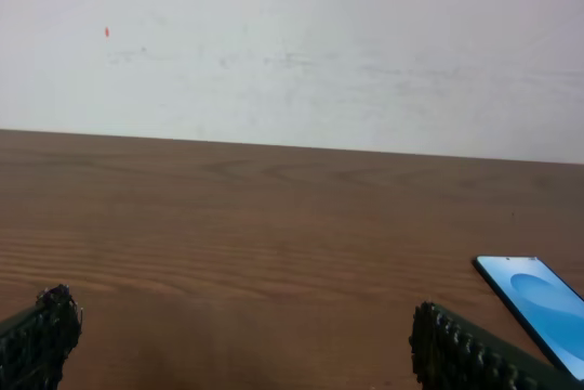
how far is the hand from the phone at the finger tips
367 millimetres
